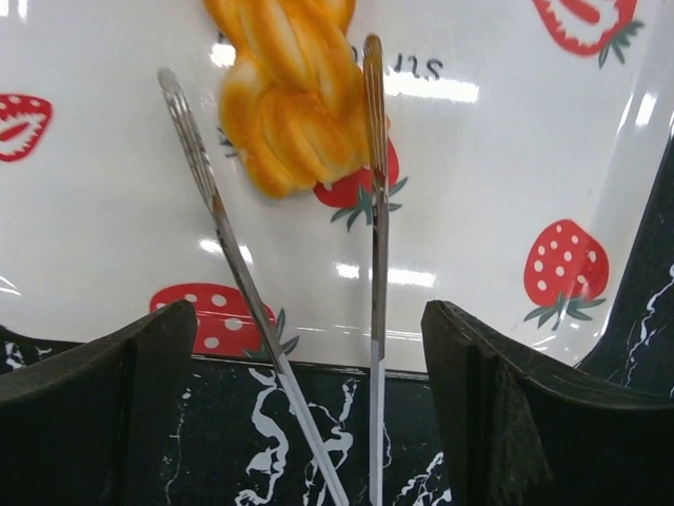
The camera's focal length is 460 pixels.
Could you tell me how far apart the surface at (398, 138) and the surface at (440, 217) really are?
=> 1.9in
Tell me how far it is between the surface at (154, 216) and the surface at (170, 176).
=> 0.9in
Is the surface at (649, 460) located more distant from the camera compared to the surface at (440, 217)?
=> No
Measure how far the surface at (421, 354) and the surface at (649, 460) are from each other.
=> 8.7in
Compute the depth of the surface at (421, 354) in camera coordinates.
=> 10.6in
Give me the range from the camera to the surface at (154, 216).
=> 9.1in
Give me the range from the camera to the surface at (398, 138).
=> 9.1in
